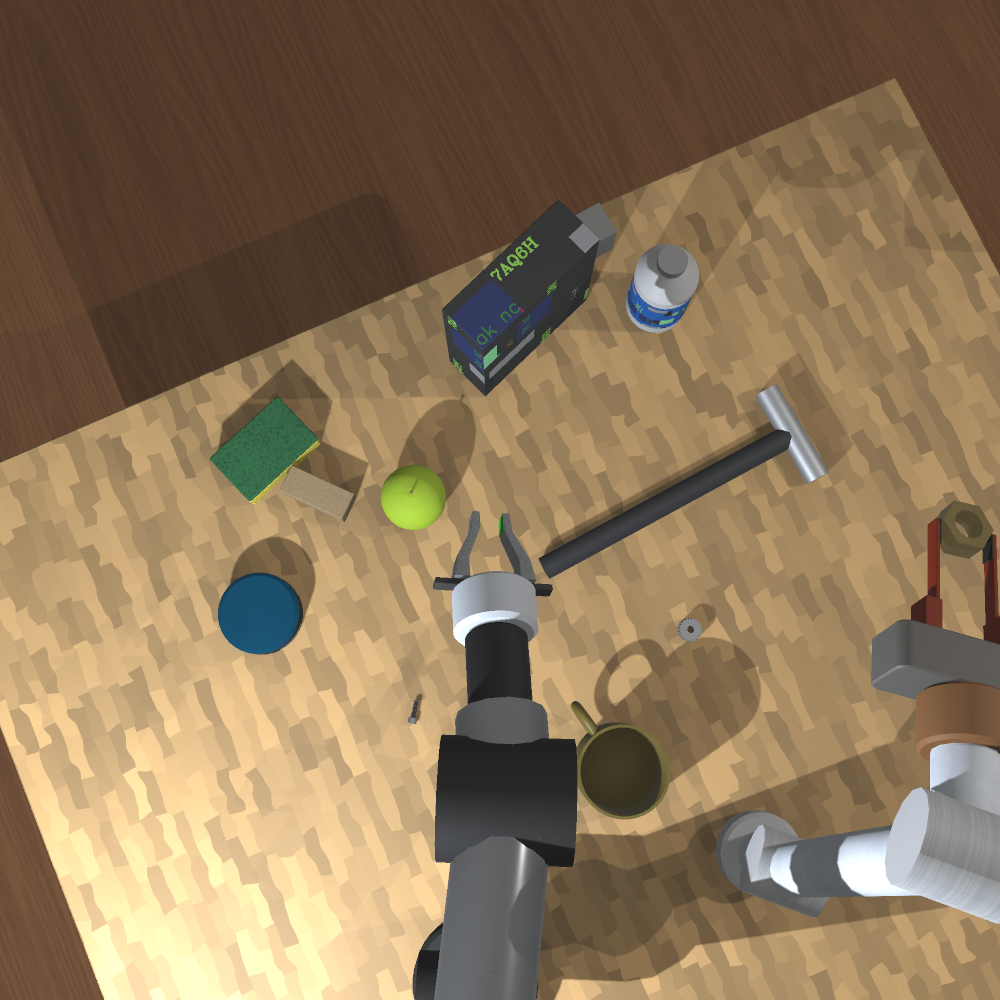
[request] Quick one: depth of the box at (520, 297) in meters? Digits only.
[reply] 1.18
[request] Where along the depth axis is the can at (260, 613), counting from the camera in meters? Digits only.
[reply] 1.29
[request] What's the 3D distance the hammer at (699, 484) to the surface at (763, 861) in meters? Digits only.
[reply] 0.40
